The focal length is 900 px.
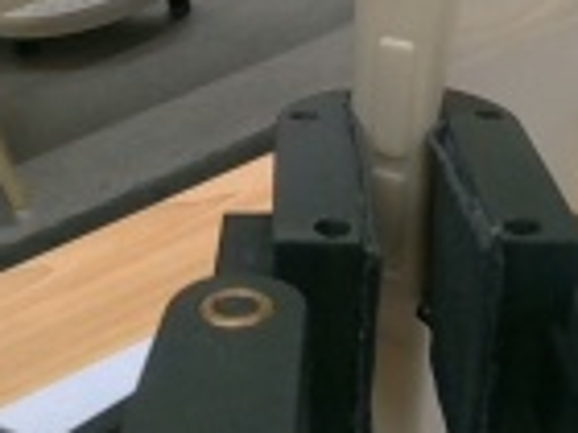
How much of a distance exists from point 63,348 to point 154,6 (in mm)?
1666

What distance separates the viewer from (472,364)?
0.083 m

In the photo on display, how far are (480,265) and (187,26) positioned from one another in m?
1.831

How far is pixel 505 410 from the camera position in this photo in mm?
83

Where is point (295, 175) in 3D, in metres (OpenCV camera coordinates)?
(0.001, -0.004, 0.090)

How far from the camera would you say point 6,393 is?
34.4 cm

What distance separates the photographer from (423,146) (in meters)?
0.097

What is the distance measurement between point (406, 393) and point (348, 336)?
0.114 ft

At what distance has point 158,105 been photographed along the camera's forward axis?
165.2cm

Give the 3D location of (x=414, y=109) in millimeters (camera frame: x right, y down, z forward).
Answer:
(13, -12, 95)

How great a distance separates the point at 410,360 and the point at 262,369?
0.047 meters

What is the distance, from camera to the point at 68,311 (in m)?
0.371

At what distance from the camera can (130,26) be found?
1.907 metres

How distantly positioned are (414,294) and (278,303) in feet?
0.111

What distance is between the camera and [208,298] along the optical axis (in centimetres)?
7.4

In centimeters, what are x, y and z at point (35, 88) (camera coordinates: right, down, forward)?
(-51.1, -26.0, 179.3)

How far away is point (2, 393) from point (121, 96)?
1399 millimetres

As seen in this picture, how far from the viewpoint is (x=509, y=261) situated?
3.02 inches
